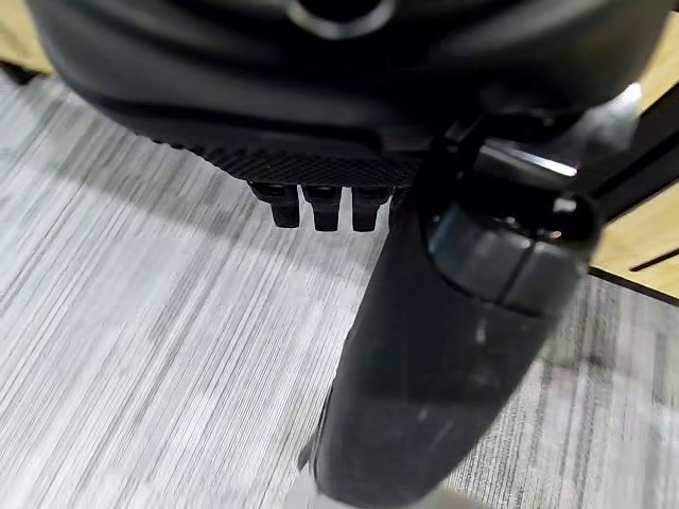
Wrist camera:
Please report the distance between the lens and point (203, 244). (in m)

0.642

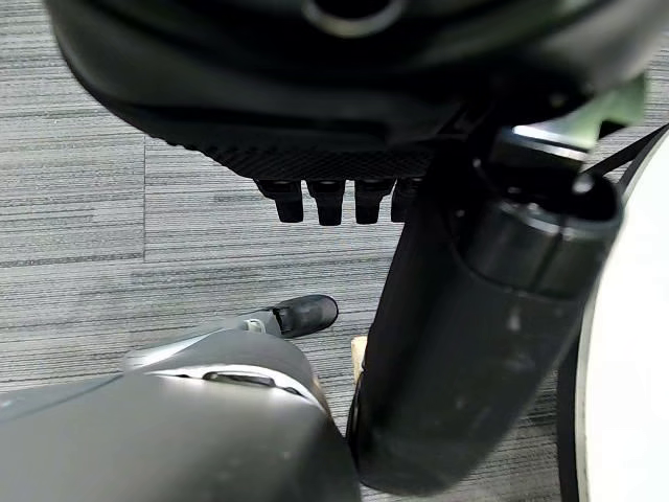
Please report the distance between the lens and point (458, 266). (in m)

0.051

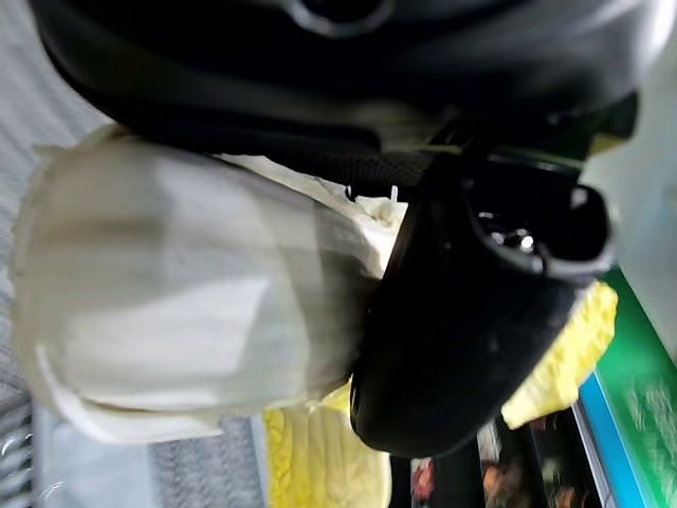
Please report the distance between the lens and point (17, 328). (in m)

0.067

